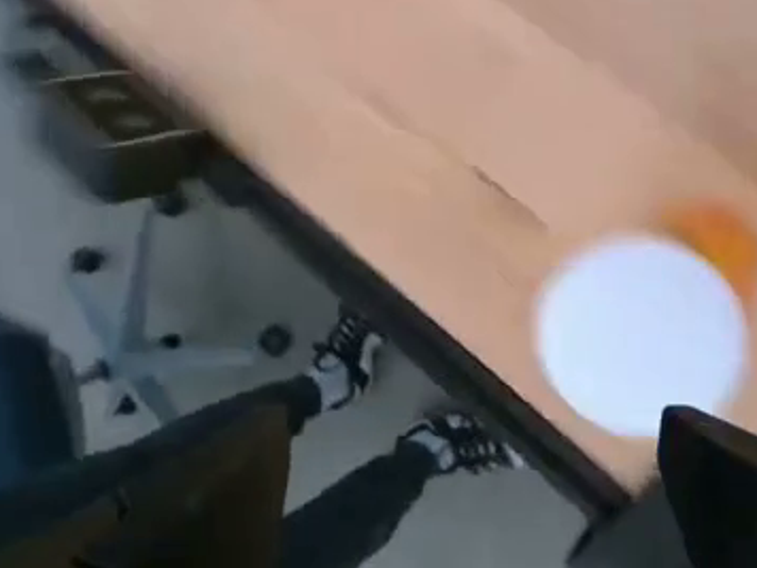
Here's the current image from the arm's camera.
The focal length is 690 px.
Centering the tool tip on the white cap calls for a sideways translation of 37mm right.
The forward distance from the fingertips along the approach axis to the white cap is 39mm.
